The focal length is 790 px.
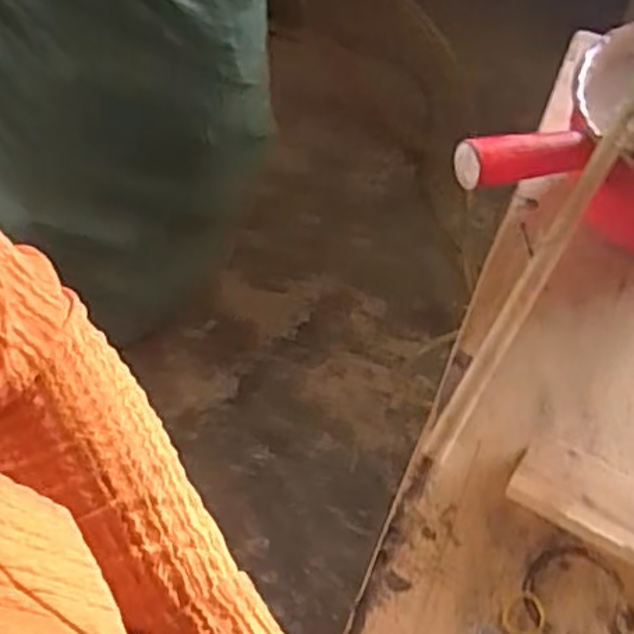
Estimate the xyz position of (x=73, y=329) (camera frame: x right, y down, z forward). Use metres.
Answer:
(-0.107, 0.009, 0.372)

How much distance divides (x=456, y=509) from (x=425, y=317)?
3.728 ft

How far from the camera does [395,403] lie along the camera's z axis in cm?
149.4

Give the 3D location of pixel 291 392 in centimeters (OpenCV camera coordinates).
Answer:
(-4.3, 15.3, 154.2)

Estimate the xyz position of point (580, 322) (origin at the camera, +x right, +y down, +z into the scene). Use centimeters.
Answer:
(20.9, 0.6, 61.5)

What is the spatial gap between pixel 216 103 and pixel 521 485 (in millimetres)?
859

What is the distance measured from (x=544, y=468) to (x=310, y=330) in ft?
3.67

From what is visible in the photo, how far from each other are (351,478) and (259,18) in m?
0.75

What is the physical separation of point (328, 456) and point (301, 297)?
0.39m

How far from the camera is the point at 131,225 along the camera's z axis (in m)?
1.38

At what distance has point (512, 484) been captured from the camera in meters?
0.52

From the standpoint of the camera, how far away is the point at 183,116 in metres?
1.22

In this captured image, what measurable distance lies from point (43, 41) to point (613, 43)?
751 mm

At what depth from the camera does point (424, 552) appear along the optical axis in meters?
0.51

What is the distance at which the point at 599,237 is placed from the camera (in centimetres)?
65.5

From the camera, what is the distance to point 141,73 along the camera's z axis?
116.3cm

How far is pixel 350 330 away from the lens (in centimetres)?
162.7

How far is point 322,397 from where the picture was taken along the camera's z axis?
1527mm
